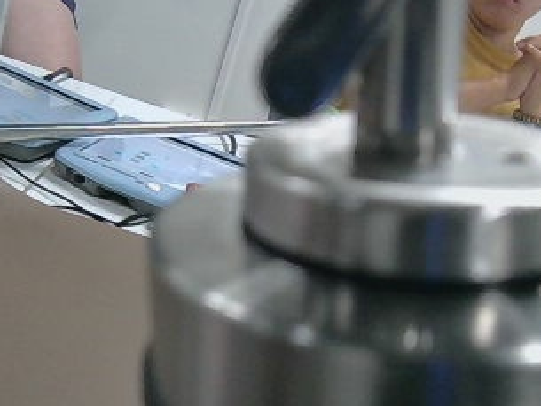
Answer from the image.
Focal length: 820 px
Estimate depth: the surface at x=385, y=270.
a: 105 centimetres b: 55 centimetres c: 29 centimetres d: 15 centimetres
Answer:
c
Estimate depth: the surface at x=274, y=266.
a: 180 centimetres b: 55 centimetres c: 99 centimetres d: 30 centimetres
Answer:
d
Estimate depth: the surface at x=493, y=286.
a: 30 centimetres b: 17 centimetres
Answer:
a
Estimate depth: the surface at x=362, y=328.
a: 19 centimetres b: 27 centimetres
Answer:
b
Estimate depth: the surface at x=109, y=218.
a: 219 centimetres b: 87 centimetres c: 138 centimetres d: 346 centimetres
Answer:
b
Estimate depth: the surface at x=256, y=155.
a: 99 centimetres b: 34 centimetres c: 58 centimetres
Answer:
b
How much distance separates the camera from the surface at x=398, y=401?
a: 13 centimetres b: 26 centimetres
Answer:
b
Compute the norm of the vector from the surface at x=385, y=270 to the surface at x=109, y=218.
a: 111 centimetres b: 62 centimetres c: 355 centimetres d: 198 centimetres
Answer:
b
